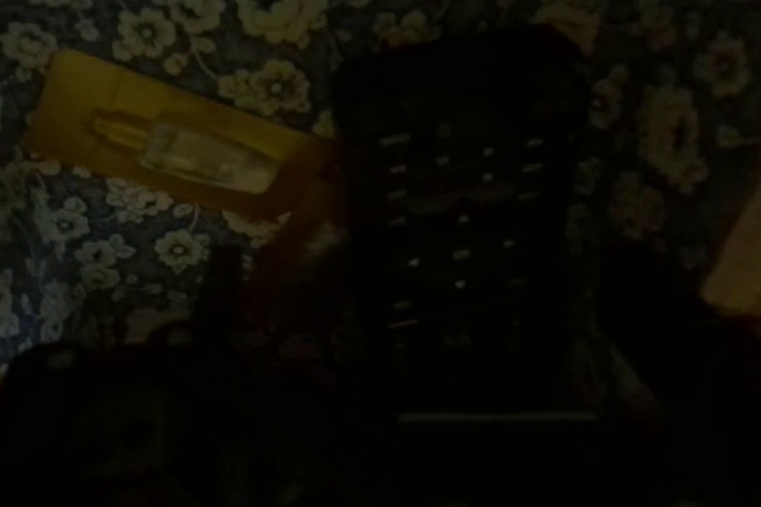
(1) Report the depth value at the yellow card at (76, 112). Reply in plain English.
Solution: From the viewpoint of this photo, the yellow card at (76, 112) is 6.0 inches away.
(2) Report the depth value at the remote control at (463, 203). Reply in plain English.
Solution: From the viewpoint of this photo, the remote control at (463, 203) is 6.3 inches away.
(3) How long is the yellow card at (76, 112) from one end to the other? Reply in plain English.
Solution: In real life, the yellow card at (76, 112) is about 2.7 inches long.
